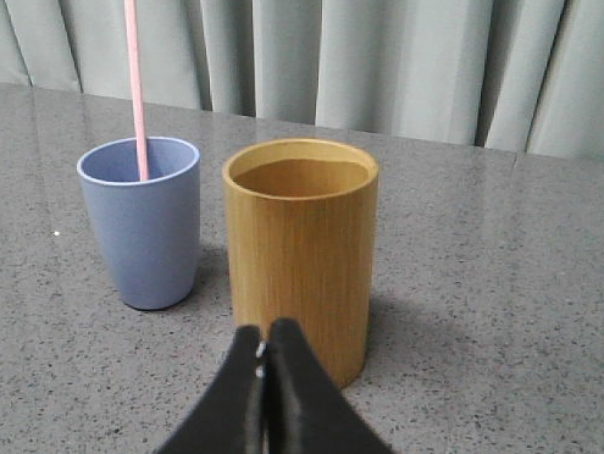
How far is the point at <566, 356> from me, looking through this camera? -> 38.2 cm
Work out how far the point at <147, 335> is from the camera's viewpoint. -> 39.3 cm
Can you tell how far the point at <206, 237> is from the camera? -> 50.4 cm
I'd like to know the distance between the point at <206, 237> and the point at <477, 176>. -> 28.1 cm
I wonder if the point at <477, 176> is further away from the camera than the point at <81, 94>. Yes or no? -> no
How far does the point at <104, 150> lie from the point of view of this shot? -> 40.5 cm
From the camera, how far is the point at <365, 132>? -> 71.5 cm
